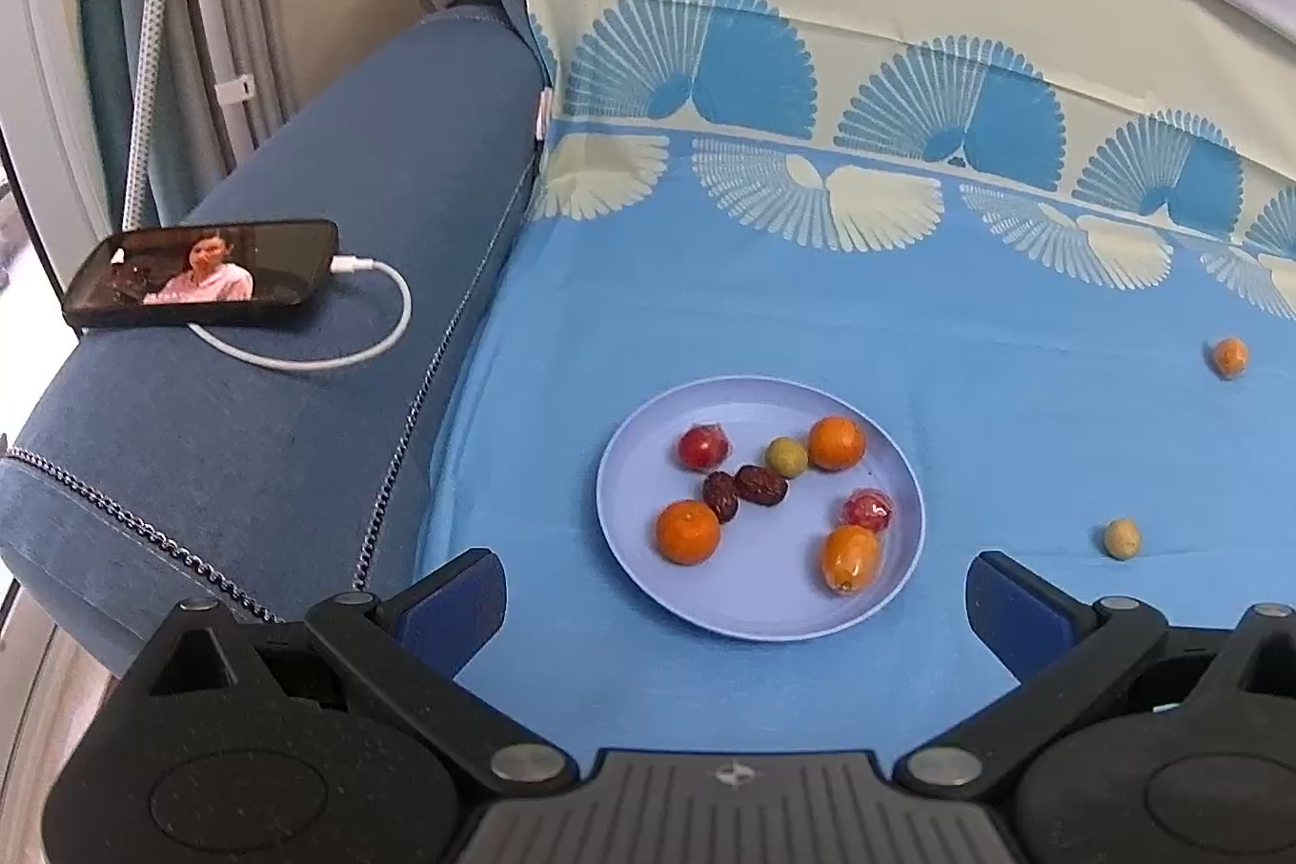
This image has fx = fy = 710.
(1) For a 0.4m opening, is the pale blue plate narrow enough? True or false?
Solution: True
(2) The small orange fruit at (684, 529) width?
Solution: 0.037m
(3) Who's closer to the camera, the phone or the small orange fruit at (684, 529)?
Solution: The phone
